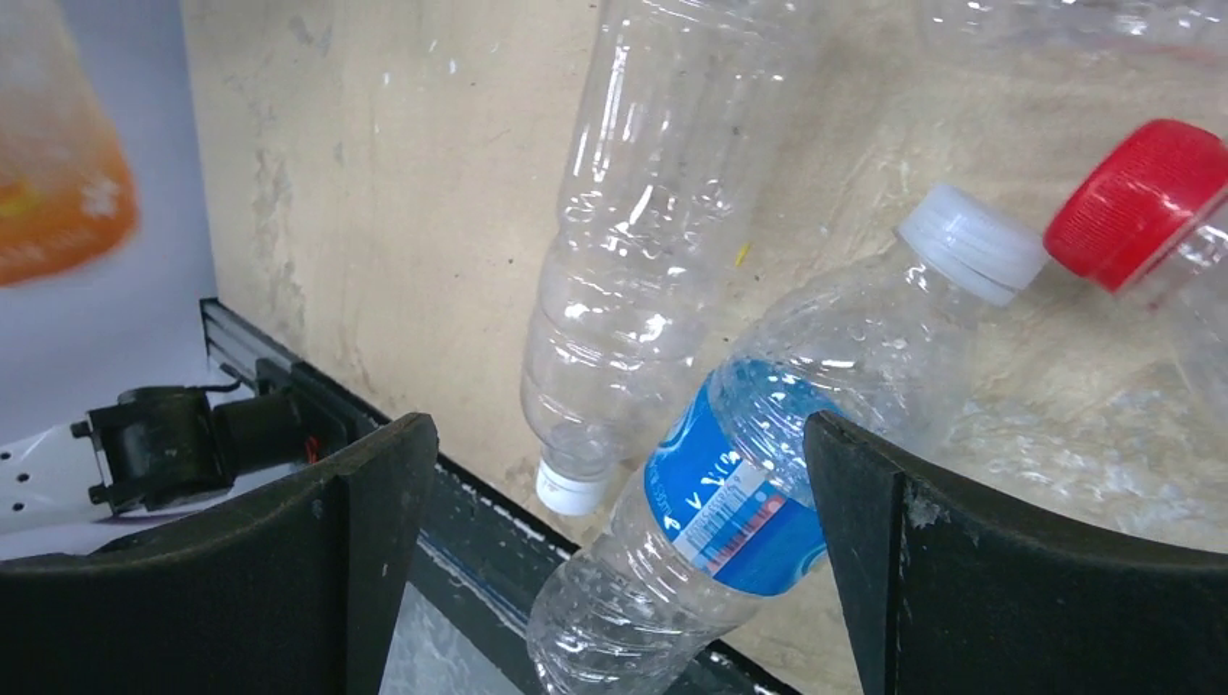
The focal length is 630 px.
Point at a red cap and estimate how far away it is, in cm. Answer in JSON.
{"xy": [1153, 187], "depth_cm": 11.1}
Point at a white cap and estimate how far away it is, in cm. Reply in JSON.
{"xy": [978, 246], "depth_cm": 13.5}
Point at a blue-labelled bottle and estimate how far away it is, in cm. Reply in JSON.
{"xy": [855, 351], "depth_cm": 16.1}
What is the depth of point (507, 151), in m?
0.305
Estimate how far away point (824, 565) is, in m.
0.225
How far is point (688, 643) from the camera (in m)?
0.216
